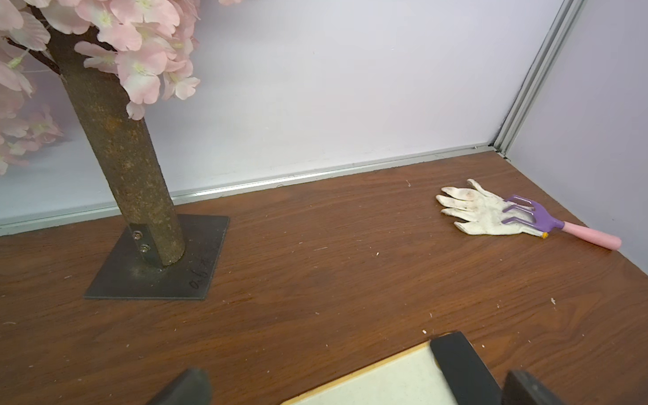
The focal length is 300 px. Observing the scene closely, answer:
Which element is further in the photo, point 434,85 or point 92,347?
point 434,85

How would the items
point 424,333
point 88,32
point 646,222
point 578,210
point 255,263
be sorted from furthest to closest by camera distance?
point 578,210 > point 646,222 > point 255,263 > point 424,333 > point 88,32

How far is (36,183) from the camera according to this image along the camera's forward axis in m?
0.46

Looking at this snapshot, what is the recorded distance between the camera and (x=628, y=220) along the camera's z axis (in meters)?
0.50

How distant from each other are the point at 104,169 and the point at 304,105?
29.4 cm

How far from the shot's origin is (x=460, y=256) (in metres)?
0.46

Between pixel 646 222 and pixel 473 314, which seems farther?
pixel 646 222

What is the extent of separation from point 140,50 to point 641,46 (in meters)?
0.72

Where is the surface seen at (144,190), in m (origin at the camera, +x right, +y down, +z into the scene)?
(-0.190, -0.012, 0.343)

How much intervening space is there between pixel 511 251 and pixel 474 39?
37.2cm

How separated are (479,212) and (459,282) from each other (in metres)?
0.16

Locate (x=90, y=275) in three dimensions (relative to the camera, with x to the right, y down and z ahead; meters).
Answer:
(-0.299, 0.088, 0.421)

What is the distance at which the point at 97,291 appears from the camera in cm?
39.9

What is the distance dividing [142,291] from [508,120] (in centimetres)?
79.0

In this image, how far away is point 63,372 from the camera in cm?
33.9

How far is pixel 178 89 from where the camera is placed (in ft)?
0.91

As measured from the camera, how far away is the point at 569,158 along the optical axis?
1.921ft

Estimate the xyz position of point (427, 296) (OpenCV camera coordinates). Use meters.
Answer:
(0.147, 0.124, 0.407)

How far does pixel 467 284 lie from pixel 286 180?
35.0cm

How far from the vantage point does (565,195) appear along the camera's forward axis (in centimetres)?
60.2

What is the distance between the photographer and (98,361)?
1.135 ft

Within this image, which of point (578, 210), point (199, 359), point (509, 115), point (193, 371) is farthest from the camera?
point (509, 115)

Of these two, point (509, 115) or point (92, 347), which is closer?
point (92, 347)
